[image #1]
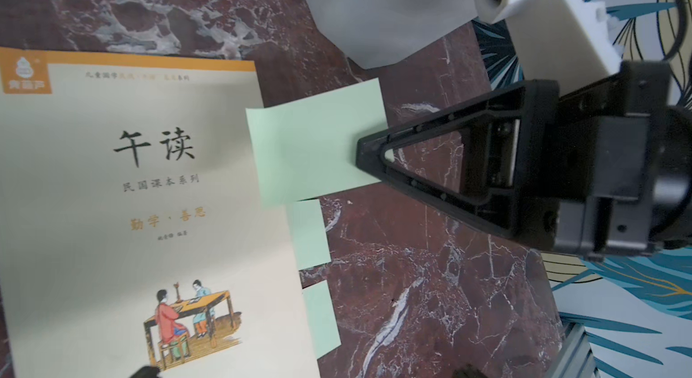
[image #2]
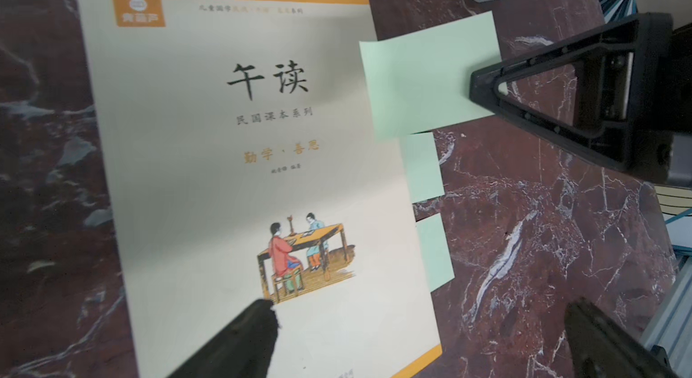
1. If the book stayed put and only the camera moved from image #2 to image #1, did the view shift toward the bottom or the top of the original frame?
the top
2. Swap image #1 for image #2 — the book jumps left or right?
right
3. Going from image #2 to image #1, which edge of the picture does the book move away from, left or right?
right
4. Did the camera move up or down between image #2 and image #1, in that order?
up
